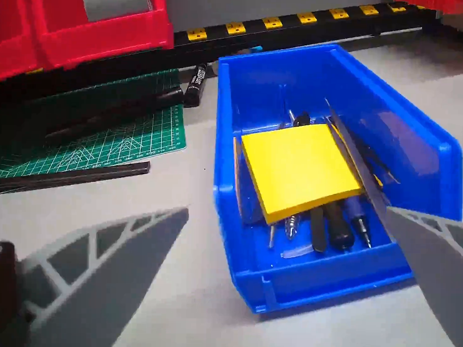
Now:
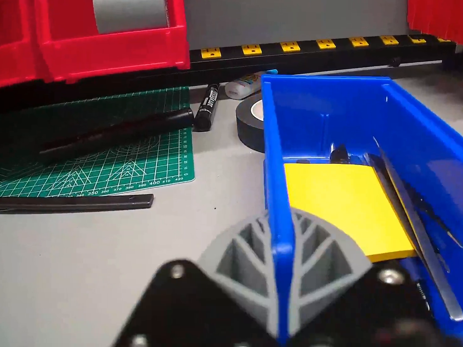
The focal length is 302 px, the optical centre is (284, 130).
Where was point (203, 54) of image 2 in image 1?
[189, 37]
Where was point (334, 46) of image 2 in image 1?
[315, 19]
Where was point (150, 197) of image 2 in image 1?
[147, 164]
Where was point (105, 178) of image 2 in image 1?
[106, 153]
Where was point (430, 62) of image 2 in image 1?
[410, 29]
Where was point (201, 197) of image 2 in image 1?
[192, 161]
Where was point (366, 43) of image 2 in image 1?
[346, 15]
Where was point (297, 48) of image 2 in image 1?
[280, 24]
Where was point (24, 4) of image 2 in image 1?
[21, 2]
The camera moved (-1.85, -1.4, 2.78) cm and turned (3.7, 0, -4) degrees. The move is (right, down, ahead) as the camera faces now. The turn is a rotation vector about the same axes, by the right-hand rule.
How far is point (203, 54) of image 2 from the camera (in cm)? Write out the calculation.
In image 1: (189, 37)
Lens distortion: small
Without the rotation = (189, 37) rotated by (-3.7, 0, 4) degrees = (197, 52)
Shift in x = 197 - 203 = -6 px, too small to triangulate
Depth ~ 45.6 cm
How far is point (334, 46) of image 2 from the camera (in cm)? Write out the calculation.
In image 1: (315, 19)
Lens distortion: small
Without the rotation = (315, 19) rotated by (-3.7, 0, 4) degrees = (321, 43)
Shift in x = 321 - 334 = -13 px
Pixels from centre = 321 - 284 = 37 px
Depth = (focal length * move right - pixels from centre * move ahead) / shift = (302 * (-1.85) - 37 * 2.78) / (-13) = (-558.7 - 102.86) / (-13) = -661.56 / (-13) = 50.9 cm
